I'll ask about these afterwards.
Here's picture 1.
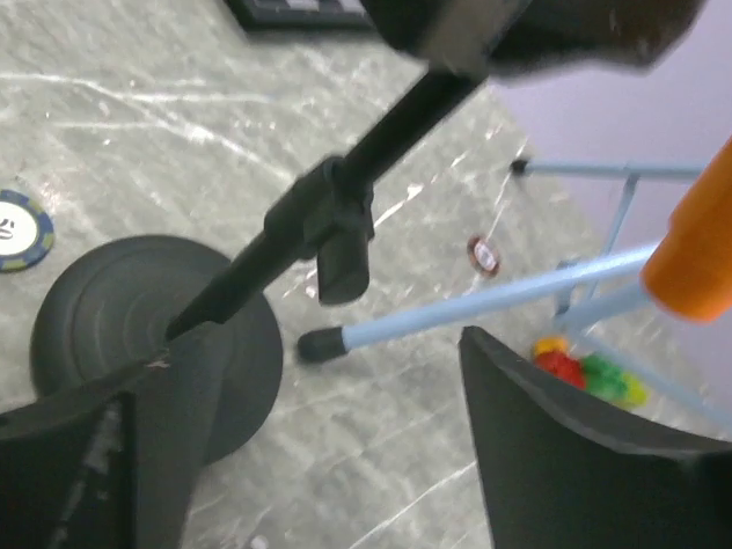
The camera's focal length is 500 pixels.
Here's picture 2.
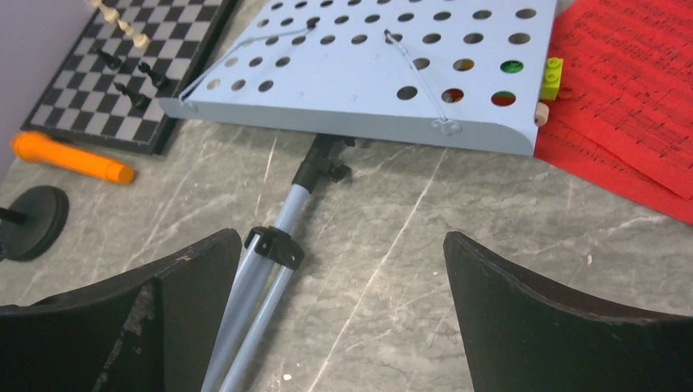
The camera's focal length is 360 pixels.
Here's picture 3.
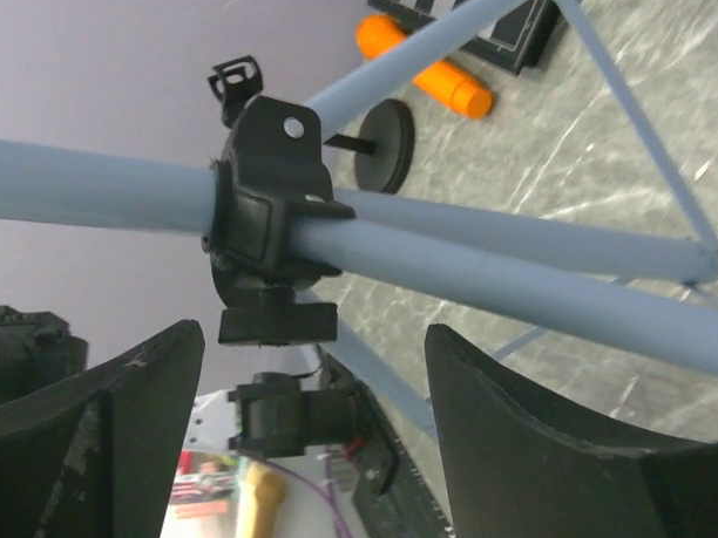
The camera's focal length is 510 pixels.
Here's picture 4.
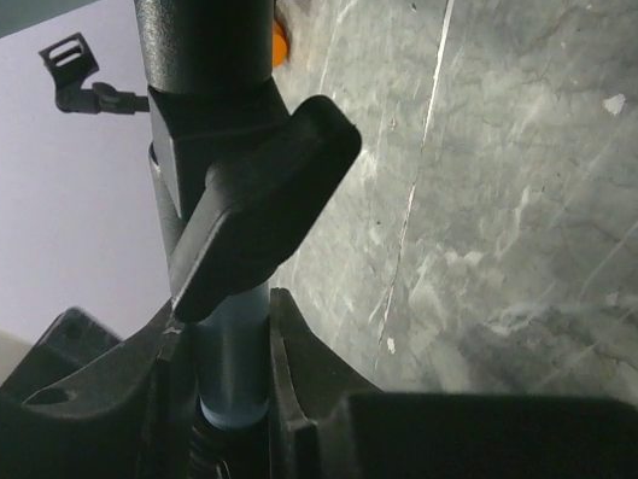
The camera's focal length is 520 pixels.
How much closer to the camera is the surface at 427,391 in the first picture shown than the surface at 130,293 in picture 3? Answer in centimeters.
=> 38.9
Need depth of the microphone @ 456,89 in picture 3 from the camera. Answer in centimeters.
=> 42.8
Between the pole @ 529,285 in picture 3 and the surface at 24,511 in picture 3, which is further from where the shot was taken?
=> pole @ 529,285 in picture 3
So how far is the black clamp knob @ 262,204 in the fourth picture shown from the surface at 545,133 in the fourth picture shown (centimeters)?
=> 7.3
